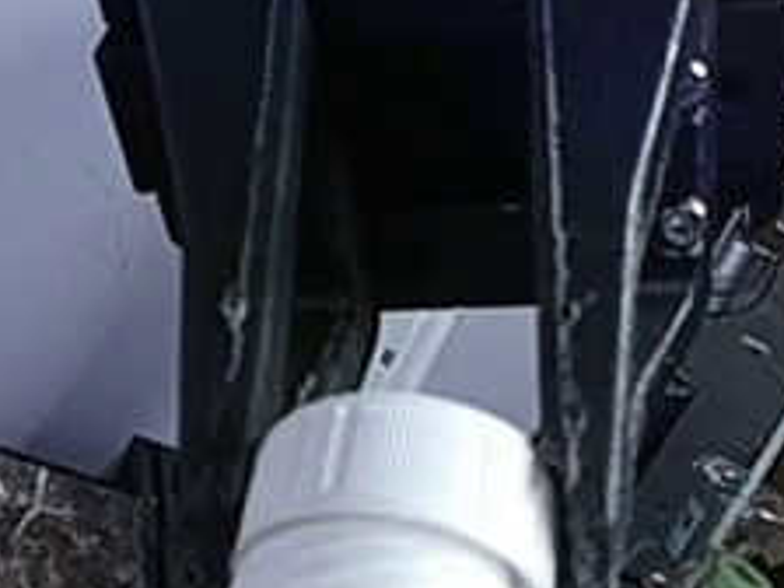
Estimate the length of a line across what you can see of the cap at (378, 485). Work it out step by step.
Actual size ≈ 2.7 cm
Endpoints: (259, 451), (551, 536)
Size in pixels = sqrt((551 - 259)^2 + (536 - 451)^2) = 304 px
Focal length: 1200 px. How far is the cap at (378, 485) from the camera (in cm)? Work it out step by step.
Distance from the camera = focal length * actual size / size in pixels = 1200 * 2.7 / 304 = 10.7 cm
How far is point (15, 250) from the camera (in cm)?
76.3
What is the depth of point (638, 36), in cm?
12.6
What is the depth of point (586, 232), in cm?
11.5
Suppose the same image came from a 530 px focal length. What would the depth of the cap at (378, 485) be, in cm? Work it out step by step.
Distance from the camera = focal length * actual size / size in pixels = 530 * 2.7 / 304 = 4.7 cm
